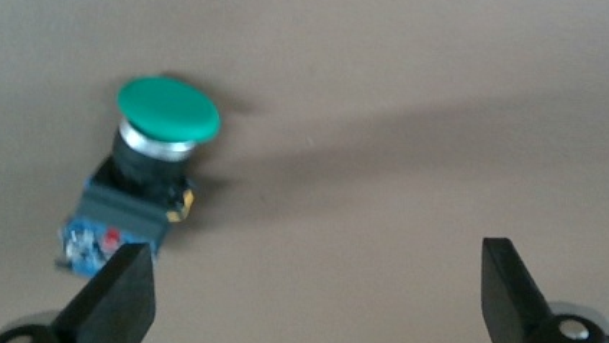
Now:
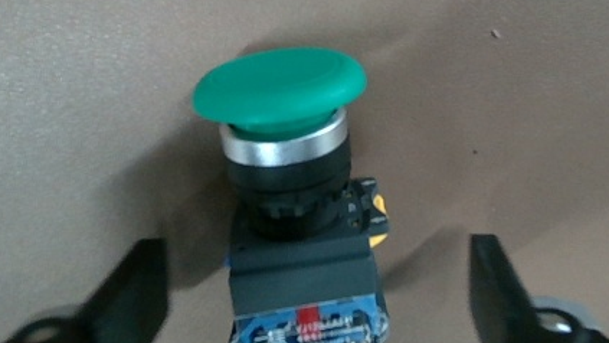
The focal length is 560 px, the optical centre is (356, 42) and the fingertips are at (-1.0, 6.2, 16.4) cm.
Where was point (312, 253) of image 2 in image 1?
[133, 204]
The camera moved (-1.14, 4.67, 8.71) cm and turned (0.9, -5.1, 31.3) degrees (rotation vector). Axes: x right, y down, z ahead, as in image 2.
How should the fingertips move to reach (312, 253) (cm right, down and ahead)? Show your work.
Same point in image 1: (133, 204)
Lens distortion: small, but the shift is too small to rely on once the turn is undone
Estimated depth: about 12.7 cm
Right of the camera = (x - centre x) * depth / focal length = (312 - 356) * 12.7 / 560 = -1.0 cm
Down from the camera = (y - centre y) * depth / focal length = (253 - 42) * 12.7 / 560 = 4.8 cm
Offset = (right, down, depth) - fingertips = (-1.0, 4.8, 12.7) - (-1.0, 6.2, 16.4) = (0.0, -1.4, -3.7) cm
Between the fingers? maybe
